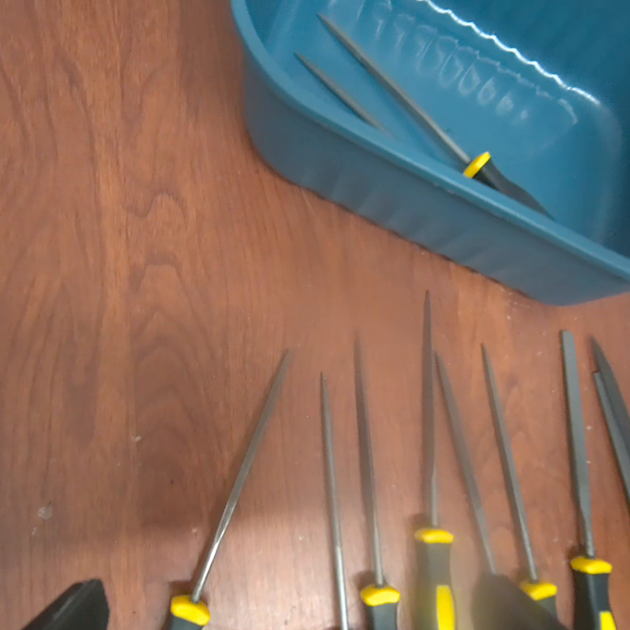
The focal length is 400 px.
<question>What is the Euclidean distance from the gripper fingertips to the blue storage box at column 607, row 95?</question>
<answer>The blue storage box is located 310 millimetres from the end effector's fingertips.</answer>
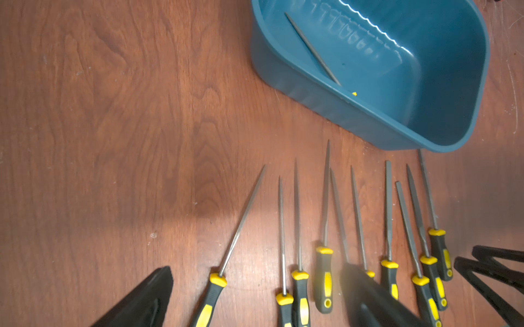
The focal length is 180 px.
<question>What is the Euclidean distance from the gripper fingertips to the blue storage box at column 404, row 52?</question>
<answer>The blue storage box is located 311 millimetres from the end effector's fingertips.</answer>
